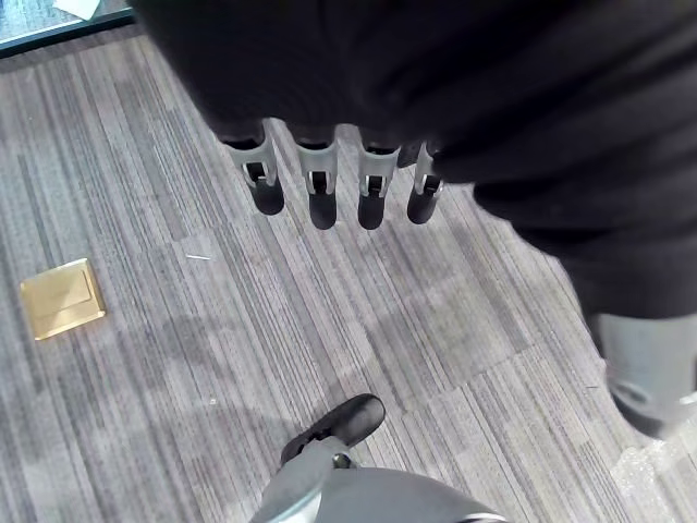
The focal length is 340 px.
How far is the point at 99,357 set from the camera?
60.9cm

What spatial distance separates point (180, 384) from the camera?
0.614m

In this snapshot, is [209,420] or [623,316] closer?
[623,316]

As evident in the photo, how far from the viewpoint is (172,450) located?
23.32 inches

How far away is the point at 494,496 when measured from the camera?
62.9 centimetres

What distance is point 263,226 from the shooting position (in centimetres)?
69.0

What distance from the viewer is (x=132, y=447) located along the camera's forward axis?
1.925 ft

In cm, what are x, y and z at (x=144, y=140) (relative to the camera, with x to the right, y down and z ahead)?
(-43.8, -29.4, 70.1)

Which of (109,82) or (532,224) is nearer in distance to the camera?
(532,224)

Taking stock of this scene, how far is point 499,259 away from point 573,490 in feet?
1.526

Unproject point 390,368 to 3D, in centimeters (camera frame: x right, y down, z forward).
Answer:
(6.6, 16.7, 65.4)

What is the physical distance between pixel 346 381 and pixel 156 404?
340mm

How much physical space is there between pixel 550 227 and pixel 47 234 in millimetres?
852

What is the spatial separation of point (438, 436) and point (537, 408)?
0.209 meters

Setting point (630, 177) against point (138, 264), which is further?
point (138, 264)

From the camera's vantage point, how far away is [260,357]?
0.636 meters

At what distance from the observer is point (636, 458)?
0.673m
